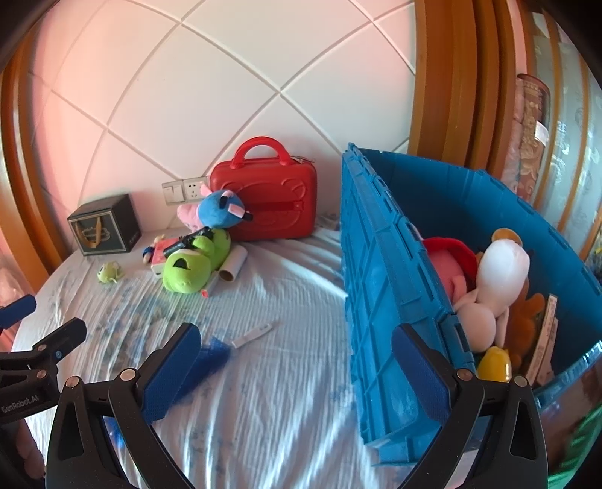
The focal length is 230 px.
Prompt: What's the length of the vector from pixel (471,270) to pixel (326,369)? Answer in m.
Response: 0.286 m

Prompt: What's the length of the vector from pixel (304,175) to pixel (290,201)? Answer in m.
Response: 0.078 m

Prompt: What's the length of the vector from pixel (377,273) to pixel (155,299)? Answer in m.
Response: 0.516 m

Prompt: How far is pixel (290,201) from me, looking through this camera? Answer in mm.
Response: 594 mm

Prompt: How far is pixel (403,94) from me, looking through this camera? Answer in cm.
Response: 57.9 cm

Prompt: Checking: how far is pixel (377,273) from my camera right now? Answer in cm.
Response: 20.4 cm

